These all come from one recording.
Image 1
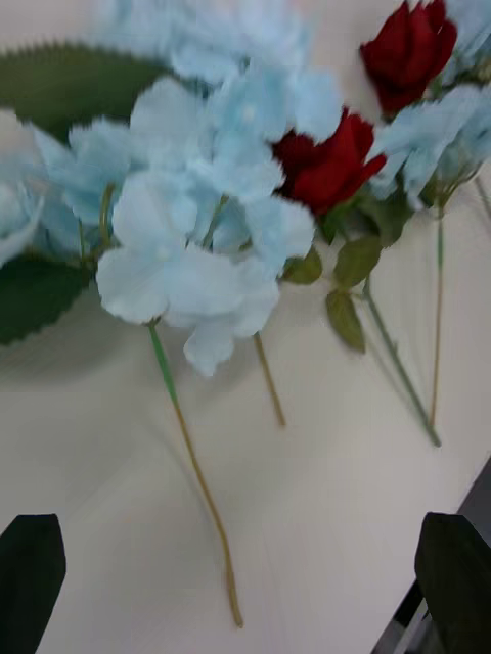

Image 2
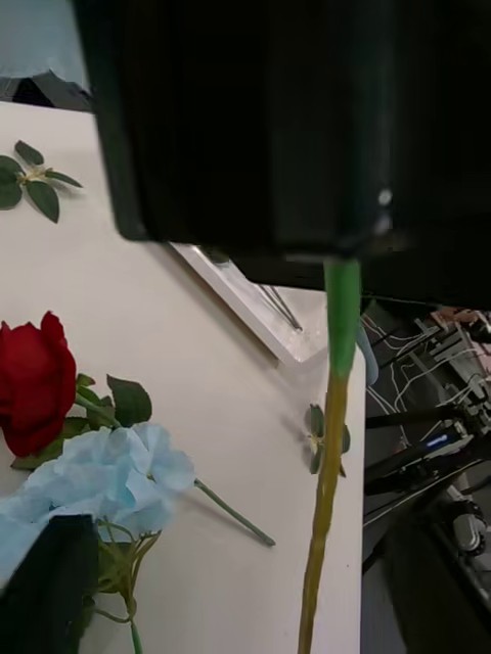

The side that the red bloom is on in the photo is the left.
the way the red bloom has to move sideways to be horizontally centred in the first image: left.
